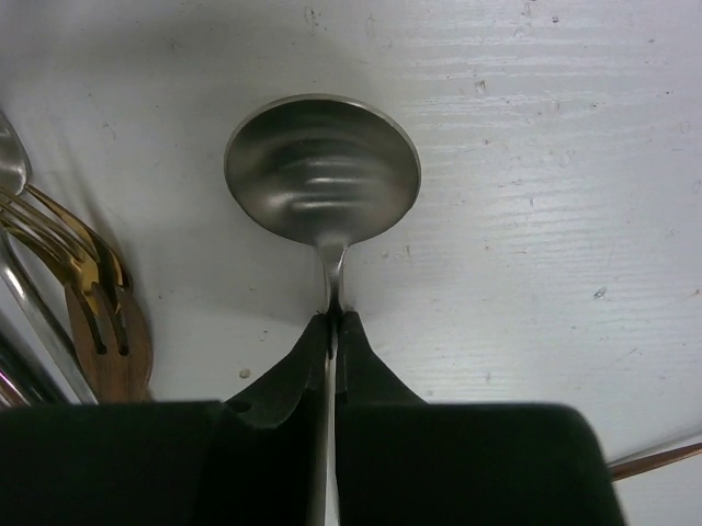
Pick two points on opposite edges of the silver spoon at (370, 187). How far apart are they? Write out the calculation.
Actual span ≈ 4.3 cm
Endpoints: (287, 238), (418, 158)
Span in the image = √((418 - 287)² + (238 - 158)²) = 153 px
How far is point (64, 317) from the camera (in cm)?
14.2
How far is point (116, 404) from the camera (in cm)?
3.4
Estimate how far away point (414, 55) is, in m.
0.11
